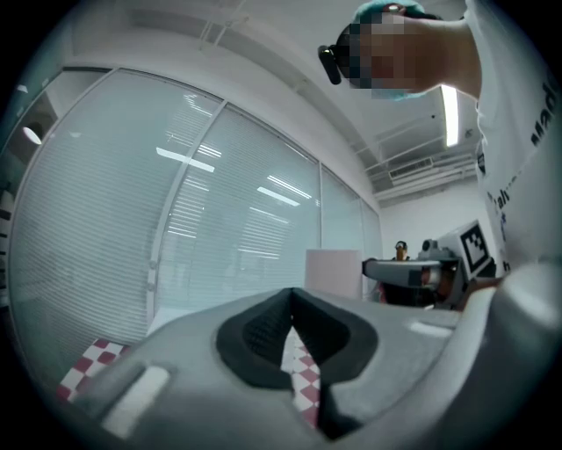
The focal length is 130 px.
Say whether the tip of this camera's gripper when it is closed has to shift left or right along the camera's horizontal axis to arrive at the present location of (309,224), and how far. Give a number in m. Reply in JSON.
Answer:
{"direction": "right", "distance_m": 0.219}

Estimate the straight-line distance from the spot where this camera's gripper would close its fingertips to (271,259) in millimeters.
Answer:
753

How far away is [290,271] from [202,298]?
578 mm

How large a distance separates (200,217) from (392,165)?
353.0 cm

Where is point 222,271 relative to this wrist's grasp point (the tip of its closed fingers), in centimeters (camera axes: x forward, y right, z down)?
(53.2, -32.6, 19.0)

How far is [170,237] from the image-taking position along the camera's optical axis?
20.28 inches

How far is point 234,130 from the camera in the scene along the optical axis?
83.9 cm

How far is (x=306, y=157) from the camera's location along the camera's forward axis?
1.307 metres

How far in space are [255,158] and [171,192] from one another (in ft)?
2.033

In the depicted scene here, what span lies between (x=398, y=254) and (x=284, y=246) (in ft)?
6.315

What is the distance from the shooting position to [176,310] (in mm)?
432

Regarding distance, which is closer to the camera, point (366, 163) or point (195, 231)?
point (195, 231)

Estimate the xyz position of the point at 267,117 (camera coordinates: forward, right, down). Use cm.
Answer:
(104.4, -14.8, -101.7)

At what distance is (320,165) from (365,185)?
1555mm

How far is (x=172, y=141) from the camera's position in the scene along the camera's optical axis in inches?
21.72

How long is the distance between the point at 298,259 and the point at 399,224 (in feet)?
9.333

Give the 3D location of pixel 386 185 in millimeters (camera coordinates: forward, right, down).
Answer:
(2595, 2446, -926)

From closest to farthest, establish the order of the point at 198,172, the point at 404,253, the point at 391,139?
the point at 198,172 → the point at 404,253 → the point at 391,139

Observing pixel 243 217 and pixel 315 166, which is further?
pixel 315 166

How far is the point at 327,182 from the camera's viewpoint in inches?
57.71

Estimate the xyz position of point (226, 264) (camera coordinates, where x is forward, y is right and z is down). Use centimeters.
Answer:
(66.3, -30.1, 21.4)

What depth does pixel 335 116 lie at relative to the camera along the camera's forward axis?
181.3 cm

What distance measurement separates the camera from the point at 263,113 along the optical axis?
40.33 inches

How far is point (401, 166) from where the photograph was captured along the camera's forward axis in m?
2.020

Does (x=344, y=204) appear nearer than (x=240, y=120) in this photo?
No

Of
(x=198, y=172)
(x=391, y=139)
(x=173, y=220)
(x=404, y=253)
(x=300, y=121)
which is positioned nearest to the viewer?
(x=173, y=220)

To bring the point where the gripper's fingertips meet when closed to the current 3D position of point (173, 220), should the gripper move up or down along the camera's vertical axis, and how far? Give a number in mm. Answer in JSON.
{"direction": "up", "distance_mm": 77}
